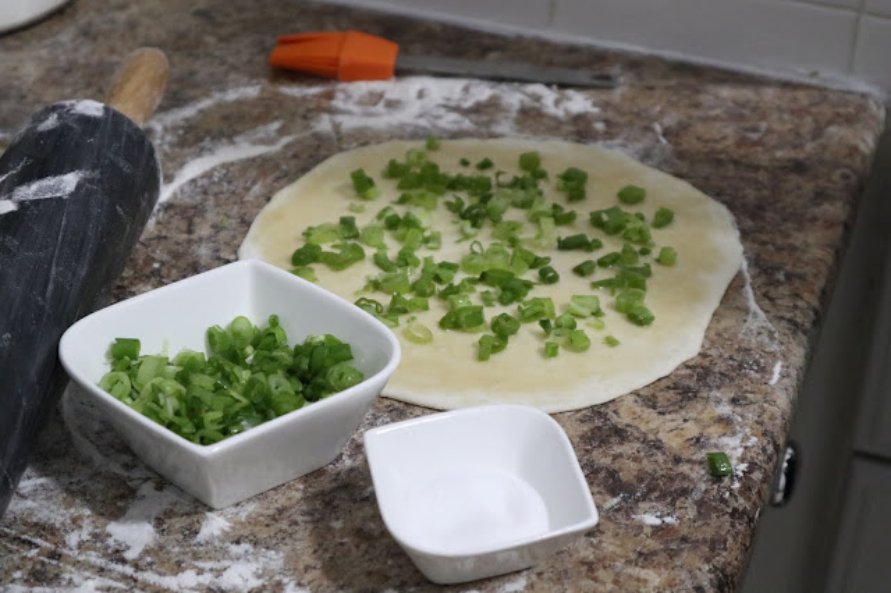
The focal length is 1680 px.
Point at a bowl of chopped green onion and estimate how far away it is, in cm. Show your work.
Pixel: (231, 377)
Edges: (70, 375), (390, 375)
Span in pixels = 390 − 70 = 320 px
Real span ≈ 13.2 cm
Distance from the camera = focal length × real span / span in pixels = 1680 × 13.2 / 320 = 69.3 cm
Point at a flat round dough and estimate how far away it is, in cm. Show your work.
Pixel: (522, 352)
Edges: (247, 235), (719, 302)
Span in pixels = √((719 − 247)² + (302 − 235)²) = 477 px
Real span ≈ 23.1 cm
Distance from the camera = focal length × real span / span in pixels = 1680 × 23.1 / 477 = 81.4 cm
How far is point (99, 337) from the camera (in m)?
0.700
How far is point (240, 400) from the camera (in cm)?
68.0
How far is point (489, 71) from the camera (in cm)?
101.8
